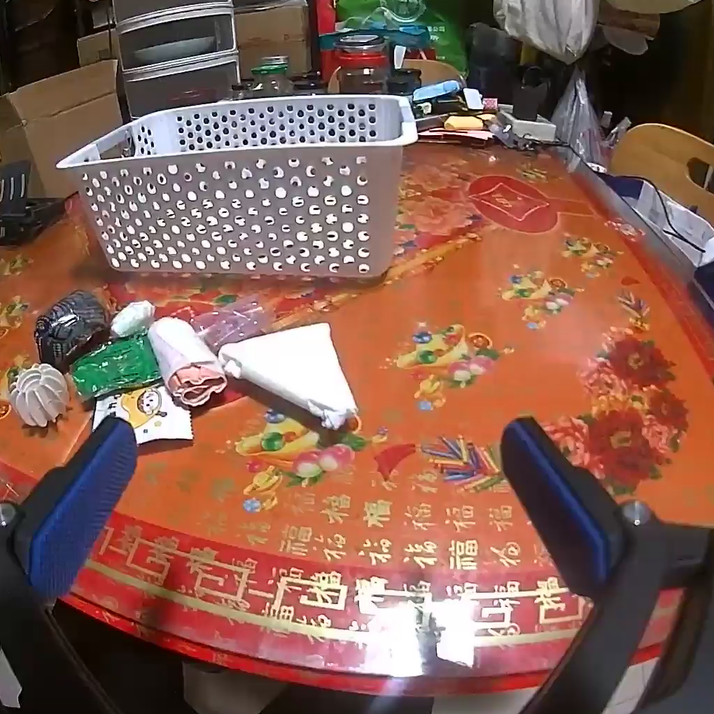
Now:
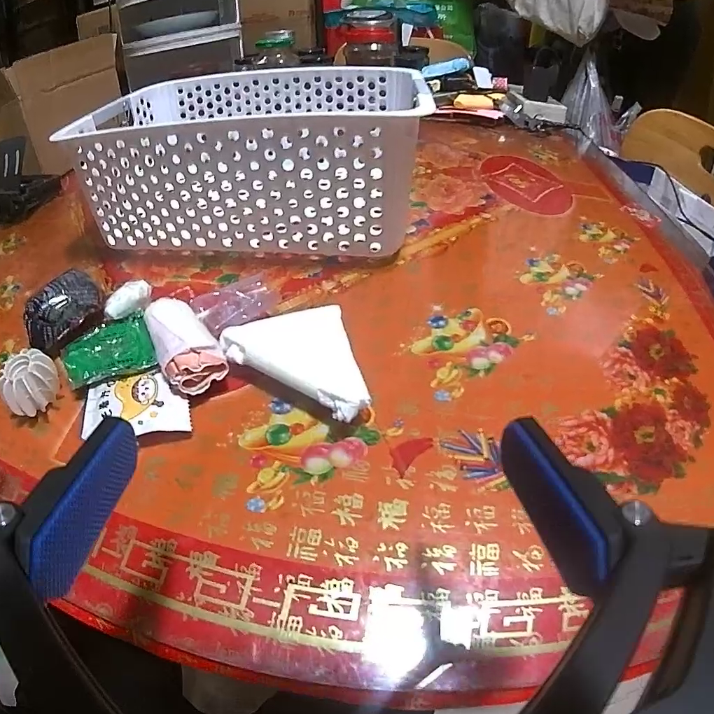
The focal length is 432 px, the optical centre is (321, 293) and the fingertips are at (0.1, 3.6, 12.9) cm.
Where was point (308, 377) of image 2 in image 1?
[299, 389]
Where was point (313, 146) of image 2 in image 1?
[304, 175]
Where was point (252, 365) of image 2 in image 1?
[248, 378]
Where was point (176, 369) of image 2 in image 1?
[178, 383]
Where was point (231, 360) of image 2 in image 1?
[229, 374]
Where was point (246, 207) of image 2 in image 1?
[242, 232]
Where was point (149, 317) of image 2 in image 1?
[152, 335]
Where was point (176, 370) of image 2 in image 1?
[178, 383]
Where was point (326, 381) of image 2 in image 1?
[316, 393]
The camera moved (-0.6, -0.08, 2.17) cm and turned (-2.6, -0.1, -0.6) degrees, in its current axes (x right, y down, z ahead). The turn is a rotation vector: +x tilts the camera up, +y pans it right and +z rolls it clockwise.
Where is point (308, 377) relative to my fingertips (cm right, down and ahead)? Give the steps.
In image 1: (299, 389)
Lens distortion: too large to triangulate
Depth: about 22.9 cm
Right of the camera = (x - centre x) * depth / focal length = (308 - 321) * 22.9 / 432 = -0.7 cm
Down from the camera = (y - centre y) * depth / focal length = (377 - 293) * 22.9 / 432 = 4.5 cm
From the fingertips = (right, down, depth) - fingertips = (-0.7, 4.5, 22.9) - (0.1, 3.6, 12.9) = (-0.8, 0.9, 10.0) cm
Between the fingers? no
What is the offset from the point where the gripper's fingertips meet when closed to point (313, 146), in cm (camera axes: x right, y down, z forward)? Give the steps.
In image 1: (304, 175)
Lens distortion: small
Without the rotation = (304, 175) rotated by (2.6, 0.1, 0.6) degrees = (306, 153)
Disparity in x = 306 - 313 = -7 px, too small to triangulate
Depth: about 27.4 cm
Right of the camera: about -0.5 cm
Down from the camera: about -9.7 cm
From the fingertips = (right, down, depth) - fingertips = (-0.5, -9.7, 27.4) - (0.1, 3.6, 12.9) = (-0.6, -13.3, 14.5) cm
Between the fingers? no
